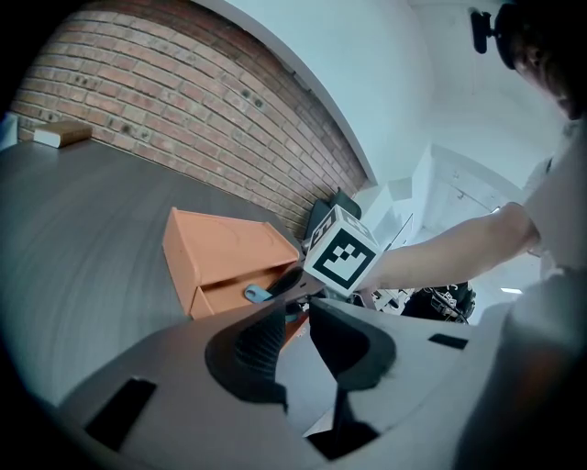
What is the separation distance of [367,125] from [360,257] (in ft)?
3.05

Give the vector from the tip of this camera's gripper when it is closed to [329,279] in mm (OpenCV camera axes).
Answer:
(30, -2, 33)

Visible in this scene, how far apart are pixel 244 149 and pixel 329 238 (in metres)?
0.64

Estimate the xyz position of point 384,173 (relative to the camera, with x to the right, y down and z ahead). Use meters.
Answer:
(0.780, -0.504, 1.024)

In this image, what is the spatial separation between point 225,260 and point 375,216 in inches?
54.64

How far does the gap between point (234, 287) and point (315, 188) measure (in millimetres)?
839

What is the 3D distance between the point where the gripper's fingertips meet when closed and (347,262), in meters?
0.06

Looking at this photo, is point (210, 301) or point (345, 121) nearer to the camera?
point (210, 301)

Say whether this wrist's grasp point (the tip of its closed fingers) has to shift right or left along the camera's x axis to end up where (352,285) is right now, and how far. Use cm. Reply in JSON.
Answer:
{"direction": "right", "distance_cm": 5.7}

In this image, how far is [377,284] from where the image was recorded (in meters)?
0.17

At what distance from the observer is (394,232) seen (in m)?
2.05

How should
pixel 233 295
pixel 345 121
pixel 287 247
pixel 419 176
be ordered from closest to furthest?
pixel 233 295
pixel 287 247
pixel 345 121
pixel 419 176

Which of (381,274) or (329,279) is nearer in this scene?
(329,279)

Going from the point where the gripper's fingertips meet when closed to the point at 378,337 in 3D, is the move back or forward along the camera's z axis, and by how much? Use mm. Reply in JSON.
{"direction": "back", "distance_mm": 63}

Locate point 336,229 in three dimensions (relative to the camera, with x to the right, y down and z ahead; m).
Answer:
(0.041, -0.002, 0.134)

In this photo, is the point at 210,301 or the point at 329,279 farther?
the point at 210,301

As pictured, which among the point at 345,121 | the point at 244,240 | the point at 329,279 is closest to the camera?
the point at 329,279

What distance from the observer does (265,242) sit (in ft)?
0.97

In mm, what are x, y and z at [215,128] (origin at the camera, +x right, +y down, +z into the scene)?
(-326, -430, 452)

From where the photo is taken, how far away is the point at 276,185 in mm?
757

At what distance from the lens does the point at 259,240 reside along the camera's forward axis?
0.28 meters

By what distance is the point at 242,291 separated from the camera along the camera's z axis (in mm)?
225

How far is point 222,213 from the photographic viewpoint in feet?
1.44

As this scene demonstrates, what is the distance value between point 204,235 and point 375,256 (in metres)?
0.23

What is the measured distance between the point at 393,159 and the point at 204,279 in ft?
4.77

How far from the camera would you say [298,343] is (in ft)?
0.66

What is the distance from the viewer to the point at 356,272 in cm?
14.0
